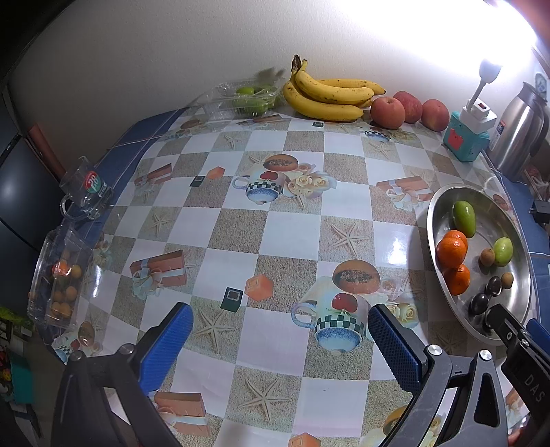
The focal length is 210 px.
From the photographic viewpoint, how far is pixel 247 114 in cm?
39.1

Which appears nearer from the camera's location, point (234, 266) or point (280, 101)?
point (234, 266)

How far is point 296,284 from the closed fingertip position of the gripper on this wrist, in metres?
0.086

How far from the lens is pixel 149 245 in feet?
0.850

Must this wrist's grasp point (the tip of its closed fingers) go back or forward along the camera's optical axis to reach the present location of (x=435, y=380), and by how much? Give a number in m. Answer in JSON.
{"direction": "back", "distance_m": 0.085}

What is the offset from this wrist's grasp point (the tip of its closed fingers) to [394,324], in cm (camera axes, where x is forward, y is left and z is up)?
(-4.9, -5.3, -0.3)

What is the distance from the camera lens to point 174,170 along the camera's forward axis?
0.331 metres

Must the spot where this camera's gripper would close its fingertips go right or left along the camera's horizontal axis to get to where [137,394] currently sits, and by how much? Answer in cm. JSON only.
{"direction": "left", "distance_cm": 4.3}

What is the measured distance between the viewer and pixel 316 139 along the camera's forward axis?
324 mm

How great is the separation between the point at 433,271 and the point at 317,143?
262mm

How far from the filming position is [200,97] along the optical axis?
389 millimetres

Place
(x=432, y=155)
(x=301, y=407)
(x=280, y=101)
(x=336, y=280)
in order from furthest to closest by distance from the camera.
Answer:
(x=280, y=101), (x=432, y=155), (x=336, y=280), (x=301, y=407)

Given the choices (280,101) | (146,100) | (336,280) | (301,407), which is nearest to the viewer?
(301,407)

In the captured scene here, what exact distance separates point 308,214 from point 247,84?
0.408 meters

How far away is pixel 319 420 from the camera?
0.143 meters

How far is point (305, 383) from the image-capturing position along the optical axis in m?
0.165

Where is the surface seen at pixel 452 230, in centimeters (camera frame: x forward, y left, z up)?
(19.2, -21.0, 1.4)

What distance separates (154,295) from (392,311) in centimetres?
27.3

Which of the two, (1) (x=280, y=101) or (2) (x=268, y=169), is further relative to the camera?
(1) (x=280, y=101)

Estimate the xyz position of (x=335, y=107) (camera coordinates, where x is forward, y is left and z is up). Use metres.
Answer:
(0.333, -0.108, 0.256)

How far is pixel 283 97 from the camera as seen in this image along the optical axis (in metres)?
0.379

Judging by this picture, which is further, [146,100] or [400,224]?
[146,100]

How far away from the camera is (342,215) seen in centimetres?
25.0

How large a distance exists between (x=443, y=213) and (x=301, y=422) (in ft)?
1.015

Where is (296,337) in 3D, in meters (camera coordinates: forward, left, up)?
(0.188, -0.017, -0.092)

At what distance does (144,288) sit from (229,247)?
0.418ft

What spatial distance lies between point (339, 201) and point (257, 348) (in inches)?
7.82
